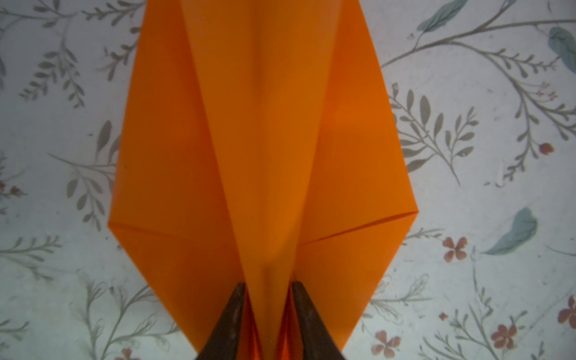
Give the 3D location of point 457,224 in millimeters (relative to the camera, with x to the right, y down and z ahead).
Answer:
(79, 19, 102)

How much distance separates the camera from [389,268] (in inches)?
4.00

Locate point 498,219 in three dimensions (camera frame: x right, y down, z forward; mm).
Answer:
(97, 17, 104)

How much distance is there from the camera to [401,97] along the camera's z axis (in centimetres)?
9.5

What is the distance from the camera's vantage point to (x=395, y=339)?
10.5cm

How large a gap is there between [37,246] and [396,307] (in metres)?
0.176

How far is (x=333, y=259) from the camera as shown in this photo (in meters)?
0.094

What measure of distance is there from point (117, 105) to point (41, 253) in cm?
7.7

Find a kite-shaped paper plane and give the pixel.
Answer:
(264, 155)

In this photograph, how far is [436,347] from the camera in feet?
0.352

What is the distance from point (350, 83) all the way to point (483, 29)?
0.061m

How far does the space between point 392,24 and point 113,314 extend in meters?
0.181

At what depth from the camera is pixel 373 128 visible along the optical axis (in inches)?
3.62

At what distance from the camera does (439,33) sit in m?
0.093

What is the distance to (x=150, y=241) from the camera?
0.087 meters
